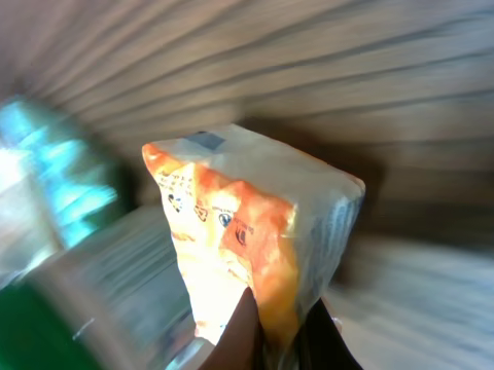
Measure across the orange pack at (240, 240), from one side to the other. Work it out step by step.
Physical span: about 4.8 cm
Edges: (165, 212), (331, 275)
Apparent span = sqrt((331 - 165)^2 + (275 - 212)^2) = 178 px
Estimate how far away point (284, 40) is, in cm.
8.6
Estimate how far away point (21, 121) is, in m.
0.188
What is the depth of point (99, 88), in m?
0.156
